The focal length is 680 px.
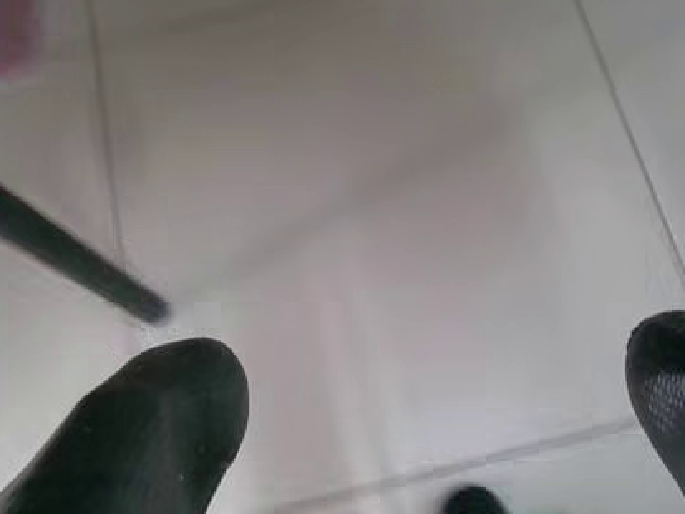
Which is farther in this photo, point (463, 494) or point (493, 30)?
point (493, 30)

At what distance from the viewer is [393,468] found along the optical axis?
0.612m

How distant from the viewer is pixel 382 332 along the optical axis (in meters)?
0.667

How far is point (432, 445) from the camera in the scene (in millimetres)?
618

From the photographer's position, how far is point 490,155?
2.483ft

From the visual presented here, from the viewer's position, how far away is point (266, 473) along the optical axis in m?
0.615

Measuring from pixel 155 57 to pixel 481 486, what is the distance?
0.612m

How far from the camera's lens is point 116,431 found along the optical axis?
0.235 feet

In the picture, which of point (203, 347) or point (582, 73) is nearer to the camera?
point (203, 347)

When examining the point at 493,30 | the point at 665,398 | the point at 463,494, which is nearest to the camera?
the point at 665,398

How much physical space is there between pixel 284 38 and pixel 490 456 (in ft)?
1.781

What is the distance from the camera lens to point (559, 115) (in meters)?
0.759

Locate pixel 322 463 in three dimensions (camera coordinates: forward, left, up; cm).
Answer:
(61.7, 1.8, -19.0)

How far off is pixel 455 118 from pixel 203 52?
1.030ft

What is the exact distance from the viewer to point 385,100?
80.1 centimetres

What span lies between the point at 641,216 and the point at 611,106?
0.142m

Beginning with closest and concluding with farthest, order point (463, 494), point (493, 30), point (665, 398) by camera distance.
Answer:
point (665, 398)
point (463, 494)
point (493, 30)

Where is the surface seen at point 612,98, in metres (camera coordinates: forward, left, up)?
(0.757, -0.310, 0.181)

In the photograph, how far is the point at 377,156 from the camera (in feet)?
2.551

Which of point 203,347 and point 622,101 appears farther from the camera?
point 622,101

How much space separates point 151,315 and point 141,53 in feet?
1.134

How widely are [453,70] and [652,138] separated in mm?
241

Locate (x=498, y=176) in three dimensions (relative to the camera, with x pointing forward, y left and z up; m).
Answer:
(0.744, -0.174, 0.089)
